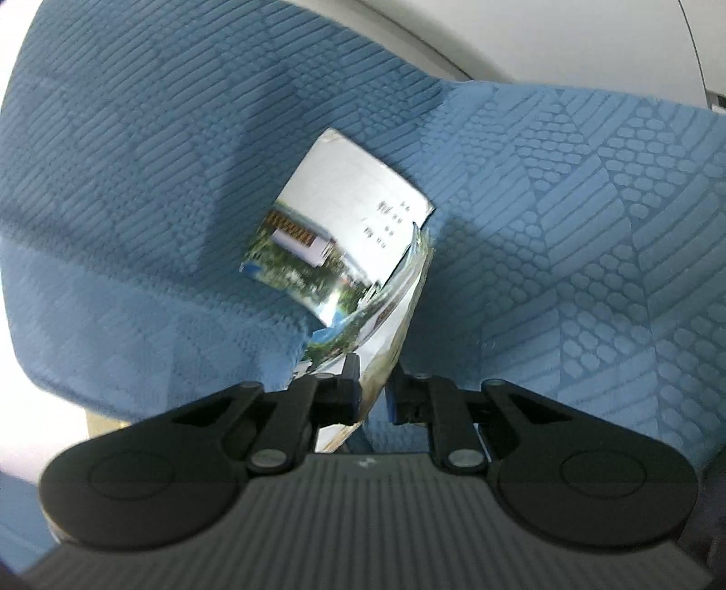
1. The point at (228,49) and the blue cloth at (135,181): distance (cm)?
16
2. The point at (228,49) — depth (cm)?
24
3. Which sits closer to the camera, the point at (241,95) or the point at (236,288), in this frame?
point at (241,95)
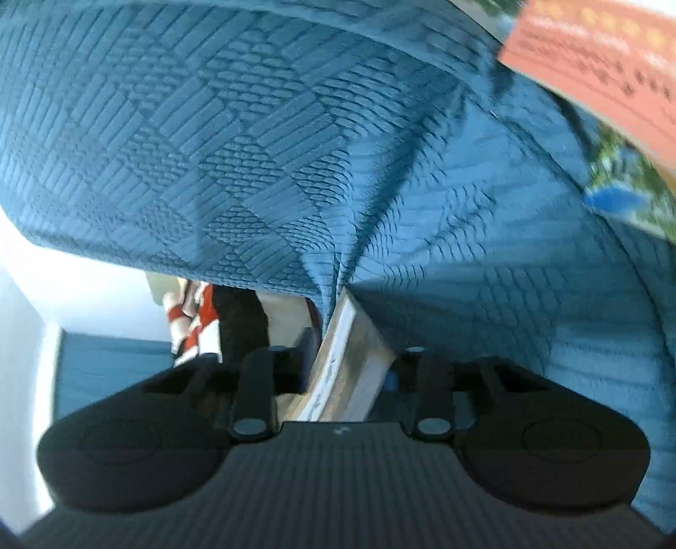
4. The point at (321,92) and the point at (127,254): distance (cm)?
30
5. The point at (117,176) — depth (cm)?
23
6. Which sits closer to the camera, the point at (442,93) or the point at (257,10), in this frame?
point at (257,10)
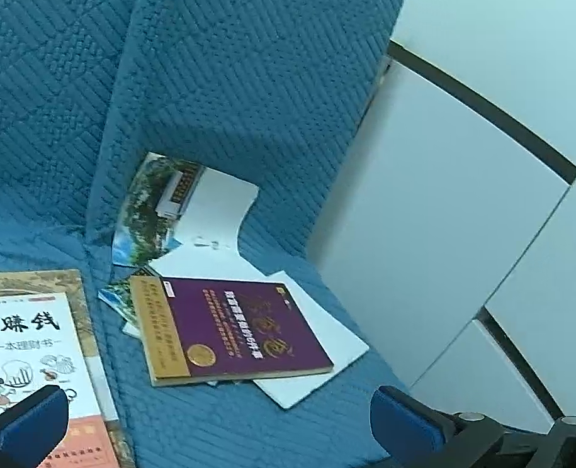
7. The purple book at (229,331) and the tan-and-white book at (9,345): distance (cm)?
25
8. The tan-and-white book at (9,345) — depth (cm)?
38
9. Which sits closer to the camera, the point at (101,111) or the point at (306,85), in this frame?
point at (101,111)
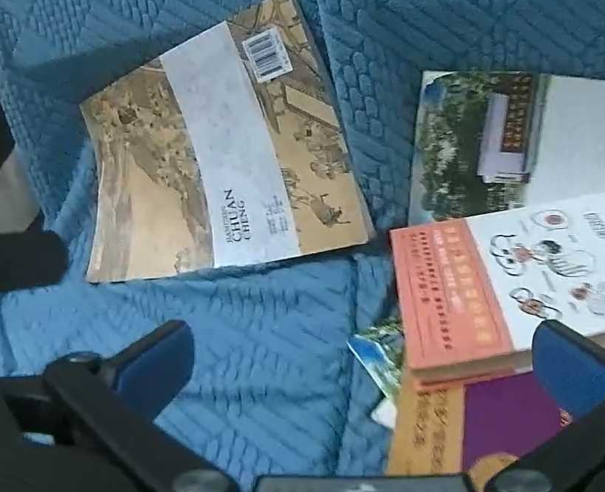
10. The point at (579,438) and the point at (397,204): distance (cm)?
31
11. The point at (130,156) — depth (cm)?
44
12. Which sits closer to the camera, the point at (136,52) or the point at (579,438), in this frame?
point at (579,438)
